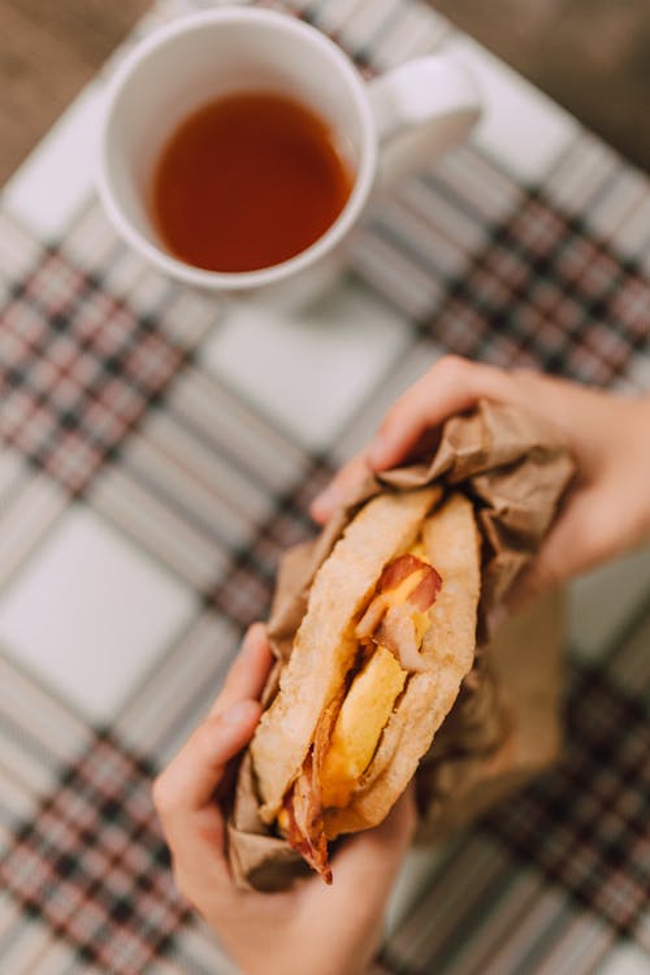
At what distance from the camera does the sandwich appear in mm? Return JSON.
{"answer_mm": 439}
point (300, 450) or the white ceramic mug nearer to camera
Return JSON.
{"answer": "white ceramic mug"}
Does the toasted bread slice at (432, 681) lie farther from the camera than point (77, 230)? Return JSON.
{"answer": false}
What distance is point (391, 687) from the camera at in mm? Return JSON.
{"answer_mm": 438}
How far into the scene is point (637, 800), counting from the camera in mm? Return JSON.
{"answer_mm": 623}
In three-dimensional space, how far apart are the sandwich at (371, 670) and point (391, 687) in mm? Return JSON.
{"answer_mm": 7}
